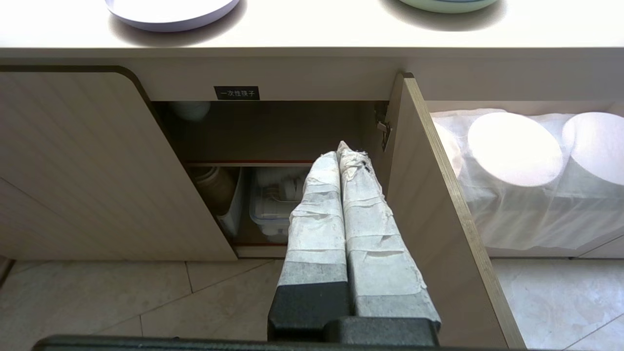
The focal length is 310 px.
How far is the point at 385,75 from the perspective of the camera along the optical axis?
44.4 cm

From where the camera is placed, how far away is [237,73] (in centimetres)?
44.0

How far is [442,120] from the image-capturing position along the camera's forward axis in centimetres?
89.0

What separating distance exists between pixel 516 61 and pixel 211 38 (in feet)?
1.315

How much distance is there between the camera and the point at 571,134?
0.840 meters

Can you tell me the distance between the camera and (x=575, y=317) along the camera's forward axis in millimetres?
1041

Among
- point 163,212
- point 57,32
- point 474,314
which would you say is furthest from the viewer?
point 163,212

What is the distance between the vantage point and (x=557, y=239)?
95.1 centimetres

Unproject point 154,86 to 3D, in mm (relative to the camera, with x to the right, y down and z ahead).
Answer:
(-232, -131, 463)

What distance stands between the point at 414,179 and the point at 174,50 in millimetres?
353

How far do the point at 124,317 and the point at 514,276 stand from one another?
1.346 meters

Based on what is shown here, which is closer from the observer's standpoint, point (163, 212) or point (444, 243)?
point (444, 243)

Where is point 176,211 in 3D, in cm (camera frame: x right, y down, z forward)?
(-33.9, 9.0, 78.2)

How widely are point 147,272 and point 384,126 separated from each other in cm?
103.1

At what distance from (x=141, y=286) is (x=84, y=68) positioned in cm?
90.8

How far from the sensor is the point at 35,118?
503mm

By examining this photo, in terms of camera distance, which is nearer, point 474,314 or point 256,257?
point 474,314

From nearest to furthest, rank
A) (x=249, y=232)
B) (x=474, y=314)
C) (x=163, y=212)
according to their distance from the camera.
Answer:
(x=474, y=314)
(x=163, y=212)
(x=249, y=232)

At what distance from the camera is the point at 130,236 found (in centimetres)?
92.2

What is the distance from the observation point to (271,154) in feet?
2.671

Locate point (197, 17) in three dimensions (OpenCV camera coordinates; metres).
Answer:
(-0.146, -0.199, 0.397)

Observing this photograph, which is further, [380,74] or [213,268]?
[213,268]

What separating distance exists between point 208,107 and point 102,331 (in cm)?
80.2
